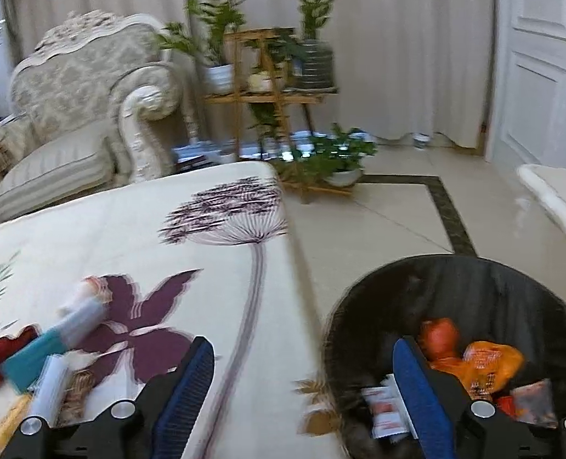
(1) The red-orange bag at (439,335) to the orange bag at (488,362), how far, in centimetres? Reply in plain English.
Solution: The real-world distance between the red-orange bag at (439,335) and the orange bag at (488,362) is approximately 6.5 centimetres.
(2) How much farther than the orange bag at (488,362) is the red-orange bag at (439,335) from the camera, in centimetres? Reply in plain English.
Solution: Seen from the camera, the red-orange bag at (439,335) lies further off than the orange bag at (488,362) by about 5.8 centimetres.
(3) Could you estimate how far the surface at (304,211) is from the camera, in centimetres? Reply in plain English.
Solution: The range from the camera to the surface at (304,211) is 140.1 centimetres.
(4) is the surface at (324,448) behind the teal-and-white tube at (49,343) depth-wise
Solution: No.
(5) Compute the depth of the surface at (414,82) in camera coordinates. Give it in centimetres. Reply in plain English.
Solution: The surface at (414,82) lies at roughly 164.8 centimetres from the camera.
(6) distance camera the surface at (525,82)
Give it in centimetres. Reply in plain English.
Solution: From the viewpoint of this photo, the surface at (525,82) is 116.5 centimetres away.
